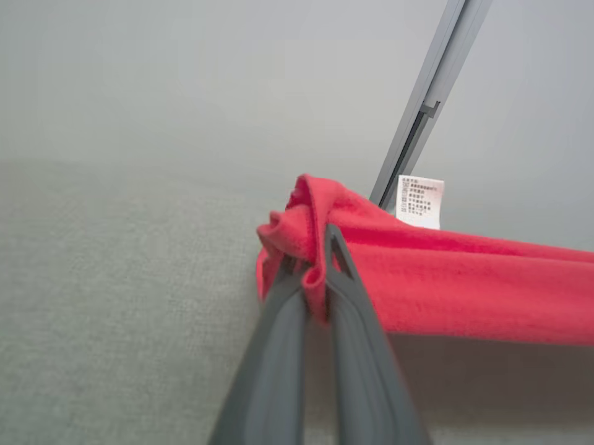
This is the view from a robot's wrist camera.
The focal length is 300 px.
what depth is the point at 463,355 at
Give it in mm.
~233 mm.
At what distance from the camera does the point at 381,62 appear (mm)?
~536 mm.
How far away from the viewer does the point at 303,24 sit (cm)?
~50.6 cm.
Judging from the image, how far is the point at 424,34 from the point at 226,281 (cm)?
~54.4 cm.
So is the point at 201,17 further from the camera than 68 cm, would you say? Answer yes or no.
No.
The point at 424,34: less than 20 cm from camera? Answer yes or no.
No.
